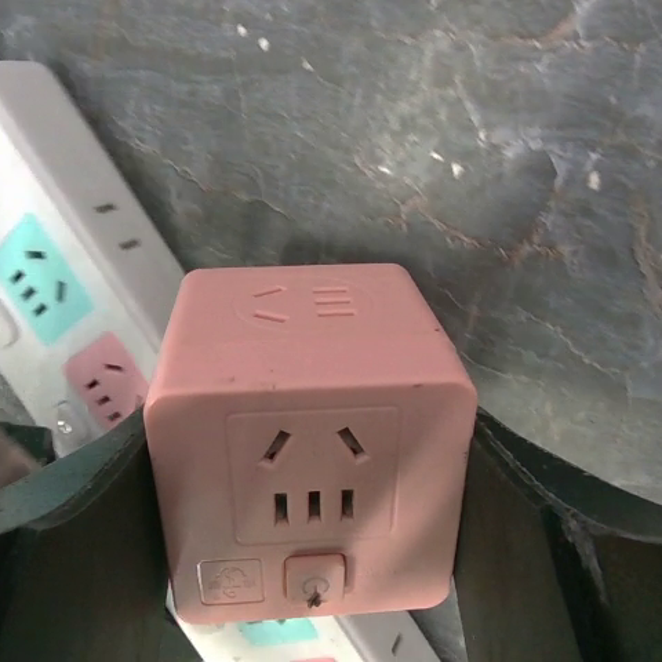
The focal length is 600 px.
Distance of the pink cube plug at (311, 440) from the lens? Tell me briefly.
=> The pink cube plug at (311, 440) appears at a camera distance of 10.5cm.
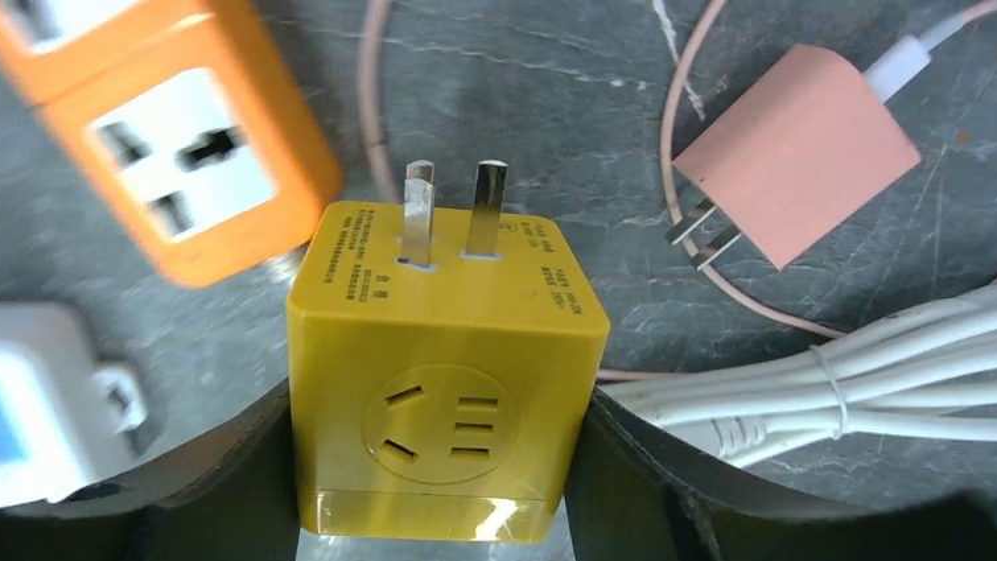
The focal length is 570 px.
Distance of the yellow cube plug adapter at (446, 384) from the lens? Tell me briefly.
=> The yellow cube plug adapter at (446, 384) appears at a camera distance of 10.7cm.
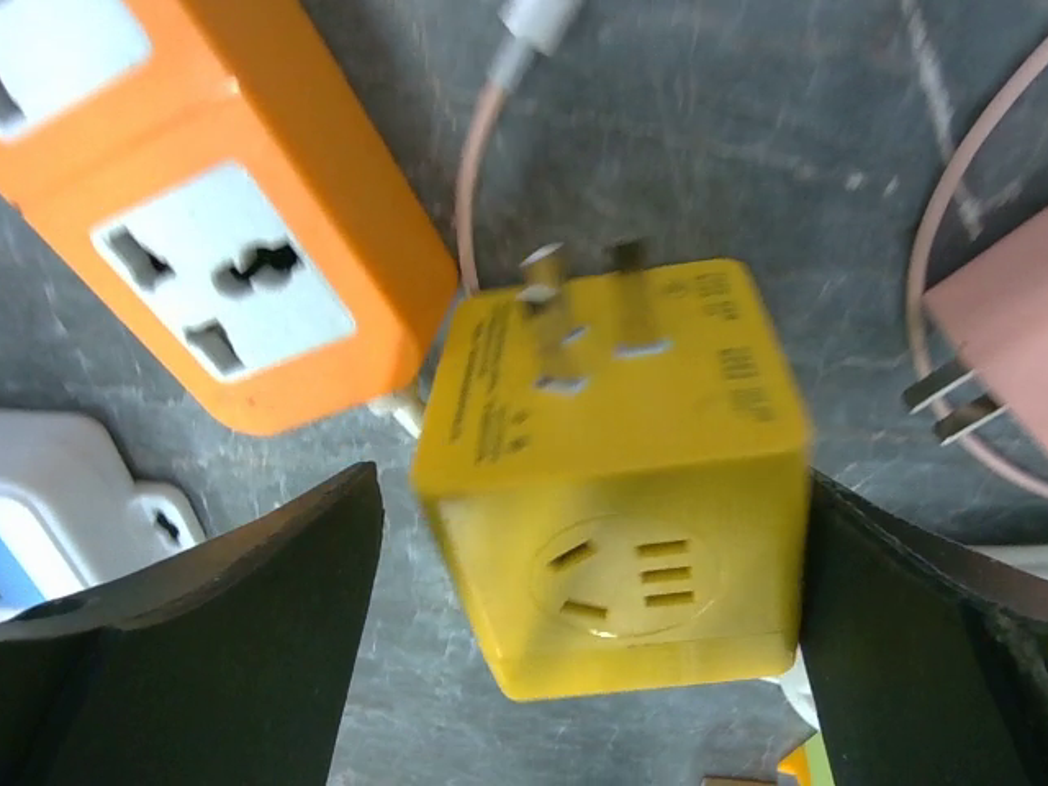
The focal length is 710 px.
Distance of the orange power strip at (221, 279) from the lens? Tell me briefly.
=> The orange power strip at (221, 279) appears at a camera distance of 12.0cm.
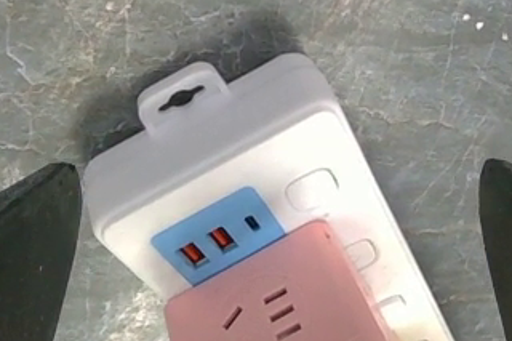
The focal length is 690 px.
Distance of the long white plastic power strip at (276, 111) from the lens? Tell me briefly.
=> The long white plastic power strip at (276, 111) appears at a camera distance of 19.3cm.
